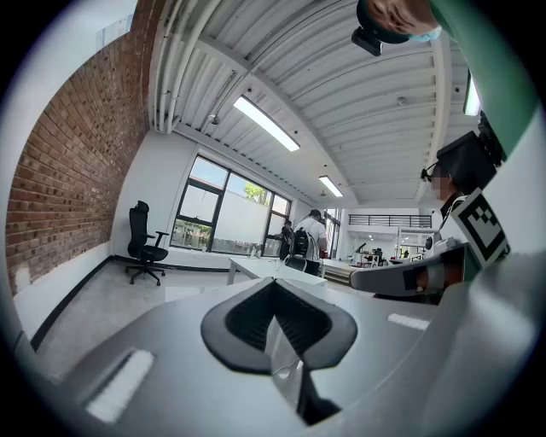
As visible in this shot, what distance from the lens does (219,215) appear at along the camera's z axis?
3.08m

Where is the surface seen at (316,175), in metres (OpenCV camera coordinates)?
(1.197, -1.100, 3.290)

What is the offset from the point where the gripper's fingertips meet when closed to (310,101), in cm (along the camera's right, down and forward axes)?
(52.0, -159.4, 124.7)

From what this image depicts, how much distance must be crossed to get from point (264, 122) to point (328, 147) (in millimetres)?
1337

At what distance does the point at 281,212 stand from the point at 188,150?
3.44 meters

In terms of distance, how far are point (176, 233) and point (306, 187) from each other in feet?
12.86

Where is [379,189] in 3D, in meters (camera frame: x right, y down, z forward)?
(3.072, -0.771, 3.014)

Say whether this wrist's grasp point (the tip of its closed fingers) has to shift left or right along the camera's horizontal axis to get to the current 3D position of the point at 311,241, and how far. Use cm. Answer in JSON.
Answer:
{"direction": "right", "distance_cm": 56.7}

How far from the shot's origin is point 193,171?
8.521 ft

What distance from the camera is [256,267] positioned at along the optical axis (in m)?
1.16

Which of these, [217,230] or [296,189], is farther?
[296,189]

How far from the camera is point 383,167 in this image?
2.17 meters

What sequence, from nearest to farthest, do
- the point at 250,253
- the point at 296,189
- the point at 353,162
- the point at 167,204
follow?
the point at 167,204 < the point at 353,162 < the point at 250,253 < the point at 296,189

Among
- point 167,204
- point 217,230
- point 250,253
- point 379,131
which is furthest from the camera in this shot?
point 250,253

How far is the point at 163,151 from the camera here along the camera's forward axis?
190.6cm

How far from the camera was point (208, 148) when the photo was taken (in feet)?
8.24

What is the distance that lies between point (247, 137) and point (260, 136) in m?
0.29

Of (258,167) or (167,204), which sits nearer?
(167,204)

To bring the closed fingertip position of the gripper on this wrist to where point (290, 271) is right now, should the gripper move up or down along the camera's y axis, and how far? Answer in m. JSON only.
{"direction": "down", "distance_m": 0.513}

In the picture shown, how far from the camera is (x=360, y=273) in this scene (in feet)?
0.40

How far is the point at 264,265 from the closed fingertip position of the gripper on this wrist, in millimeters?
1304

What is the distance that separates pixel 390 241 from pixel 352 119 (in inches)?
230.68

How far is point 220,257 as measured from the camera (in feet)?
9.25

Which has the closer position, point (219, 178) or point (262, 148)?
point (262, 148)

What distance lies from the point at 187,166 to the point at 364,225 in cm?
628.9

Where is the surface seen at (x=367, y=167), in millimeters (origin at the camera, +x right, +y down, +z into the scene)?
(2115, -1072, 2370)

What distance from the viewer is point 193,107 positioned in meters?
1.64
